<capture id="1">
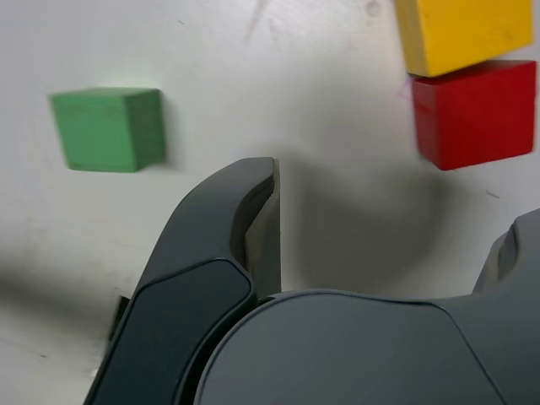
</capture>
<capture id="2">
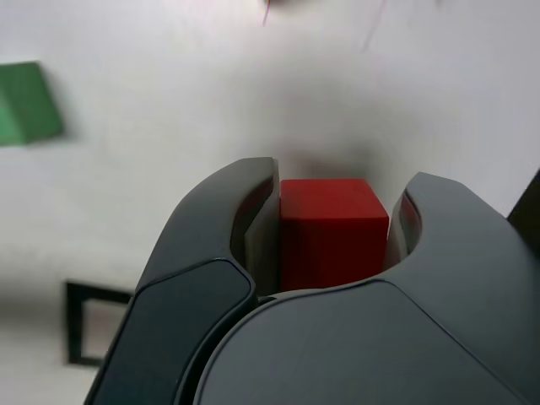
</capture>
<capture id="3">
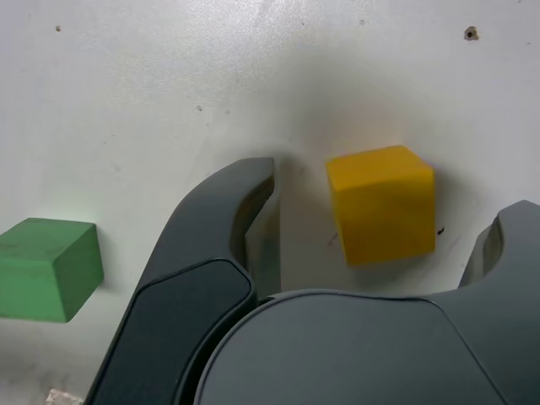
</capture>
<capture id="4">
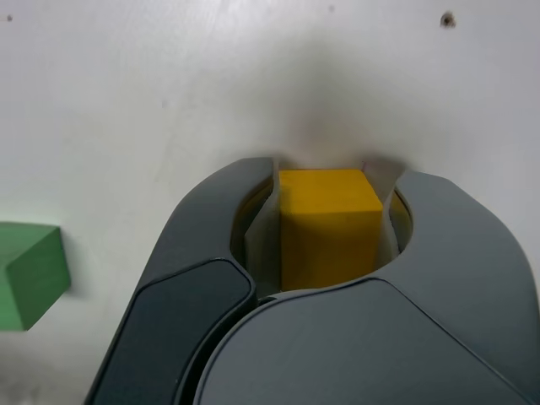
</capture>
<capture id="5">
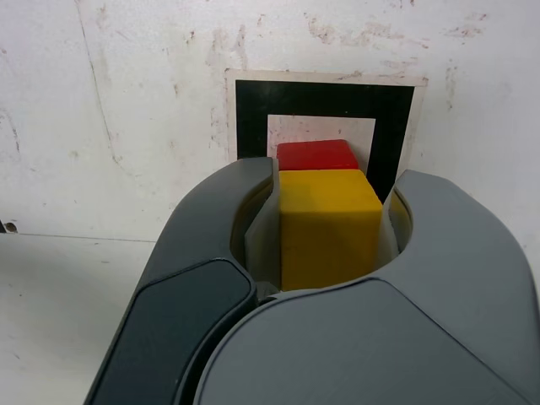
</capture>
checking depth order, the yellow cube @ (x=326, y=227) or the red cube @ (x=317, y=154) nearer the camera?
yellow cube

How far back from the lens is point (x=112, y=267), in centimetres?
24.4

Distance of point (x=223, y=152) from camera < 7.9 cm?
Nope.

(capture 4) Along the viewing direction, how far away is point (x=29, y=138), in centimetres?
15.7

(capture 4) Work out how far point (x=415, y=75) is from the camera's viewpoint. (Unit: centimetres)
13.4

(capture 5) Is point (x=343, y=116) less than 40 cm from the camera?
Yep.

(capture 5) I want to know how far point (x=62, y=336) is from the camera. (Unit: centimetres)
28.6

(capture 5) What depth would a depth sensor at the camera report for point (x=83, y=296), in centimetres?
26.1

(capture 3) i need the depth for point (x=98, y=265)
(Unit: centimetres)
19.7

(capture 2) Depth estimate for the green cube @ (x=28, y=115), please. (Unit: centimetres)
18.6

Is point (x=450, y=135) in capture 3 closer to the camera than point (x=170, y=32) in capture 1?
Yep.

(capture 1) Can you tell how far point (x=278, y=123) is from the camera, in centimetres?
19.1

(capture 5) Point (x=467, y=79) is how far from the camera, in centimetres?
16.7

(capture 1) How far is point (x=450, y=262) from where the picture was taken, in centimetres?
21.1

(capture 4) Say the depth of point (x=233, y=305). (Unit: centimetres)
6.7

